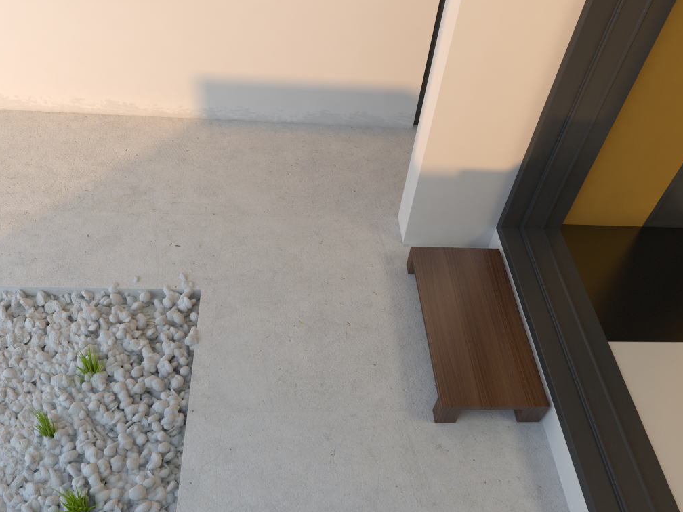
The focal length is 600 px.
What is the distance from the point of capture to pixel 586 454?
1.70m

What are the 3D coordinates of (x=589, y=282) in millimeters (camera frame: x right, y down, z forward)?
(913, 97, 2208)

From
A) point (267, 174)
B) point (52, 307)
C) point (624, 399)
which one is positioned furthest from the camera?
point (267, 174)

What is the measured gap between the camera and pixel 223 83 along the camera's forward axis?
2806mm

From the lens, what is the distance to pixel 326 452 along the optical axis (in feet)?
5.81

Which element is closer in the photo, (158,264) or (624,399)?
(624,399)

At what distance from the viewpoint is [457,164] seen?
7.16ft

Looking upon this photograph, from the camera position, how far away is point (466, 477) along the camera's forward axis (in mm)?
1755

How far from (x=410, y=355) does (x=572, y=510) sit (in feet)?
2.28

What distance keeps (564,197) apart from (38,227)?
200cm

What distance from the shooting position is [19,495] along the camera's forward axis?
1616mm

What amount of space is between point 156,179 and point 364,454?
4.92 ft

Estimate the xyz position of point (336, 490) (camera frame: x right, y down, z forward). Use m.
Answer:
(-0.01, 0.68, 1.69)

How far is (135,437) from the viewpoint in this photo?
5.80 feet

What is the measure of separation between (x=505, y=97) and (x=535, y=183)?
1.23 ft

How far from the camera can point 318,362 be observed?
2.00 metres

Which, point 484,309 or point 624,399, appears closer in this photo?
point 624,399

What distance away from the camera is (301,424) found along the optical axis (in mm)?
1829

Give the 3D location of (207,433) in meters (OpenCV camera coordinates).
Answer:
(-0.41, 0.54, 1.78)

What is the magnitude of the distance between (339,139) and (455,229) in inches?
32.2

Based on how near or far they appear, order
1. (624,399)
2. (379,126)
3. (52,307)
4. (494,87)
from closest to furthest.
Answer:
(624,399) < (494,87) < (52,307) < (379,126)

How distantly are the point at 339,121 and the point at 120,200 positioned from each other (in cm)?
111

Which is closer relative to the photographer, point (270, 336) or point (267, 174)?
point (270, 336)
